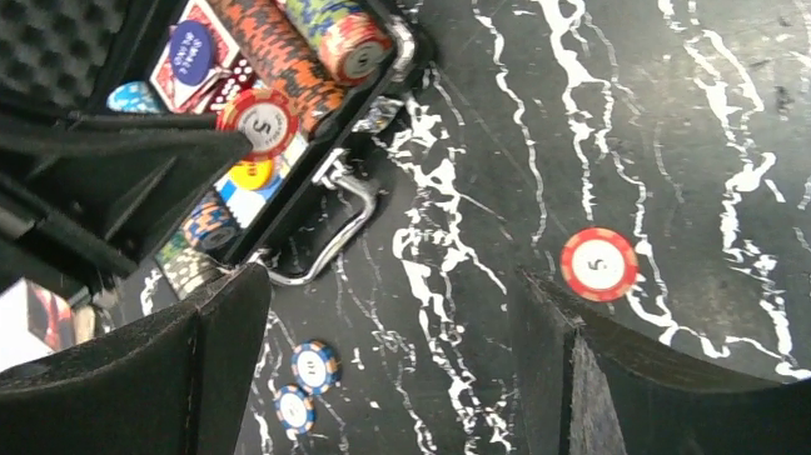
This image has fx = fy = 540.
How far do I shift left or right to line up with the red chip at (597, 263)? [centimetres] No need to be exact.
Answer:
Right by 11 centimetres.
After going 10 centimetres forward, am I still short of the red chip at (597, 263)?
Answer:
No.
